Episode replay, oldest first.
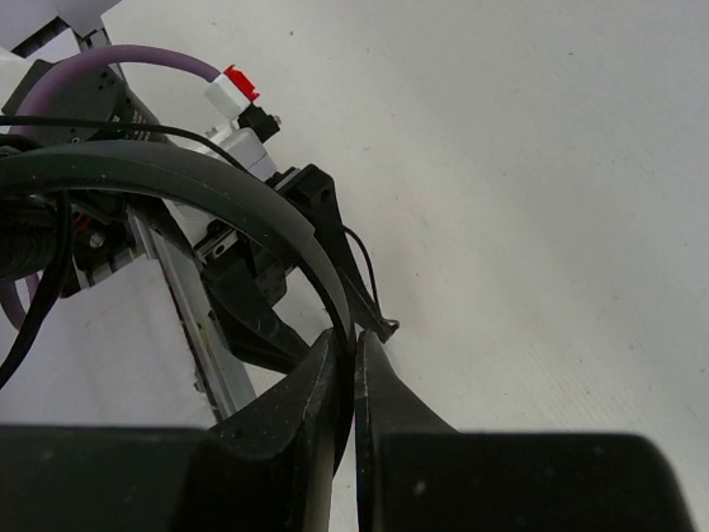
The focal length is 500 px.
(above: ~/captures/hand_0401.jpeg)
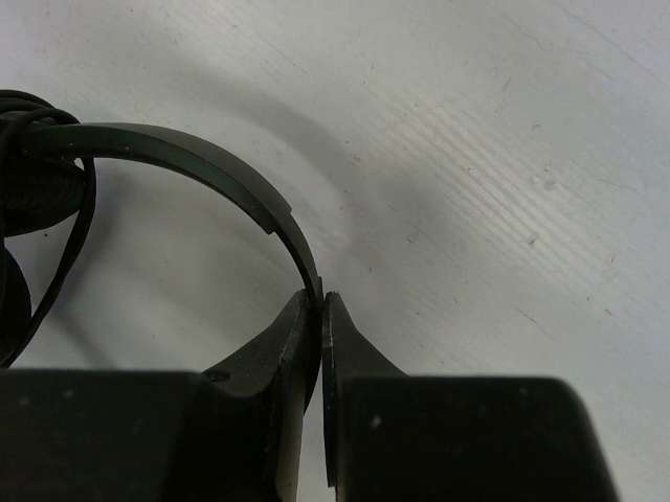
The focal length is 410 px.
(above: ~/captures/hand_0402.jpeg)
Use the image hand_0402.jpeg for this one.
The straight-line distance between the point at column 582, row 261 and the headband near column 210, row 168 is 141 mm.
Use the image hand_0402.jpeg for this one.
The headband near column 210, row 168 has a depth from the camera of 110 mm.
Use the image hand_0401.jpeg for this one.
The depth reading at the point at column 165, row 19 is 677 mm.
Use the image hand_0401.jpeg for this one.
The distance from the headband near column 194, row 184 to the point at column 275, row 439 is 65 mm.
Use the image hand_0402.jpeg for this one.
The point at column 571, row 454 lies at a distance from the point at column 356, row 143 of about 150 mm.
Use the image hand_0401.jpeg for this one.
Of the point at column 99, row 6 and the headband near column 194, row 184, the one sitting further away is the point at column 99, row 6.
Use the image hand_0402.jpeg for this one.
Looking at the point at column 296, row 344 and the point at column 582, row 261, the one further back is the point at column 582, row 261.
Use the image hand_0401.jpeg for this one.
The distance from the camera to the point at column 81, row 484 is 32 mm.
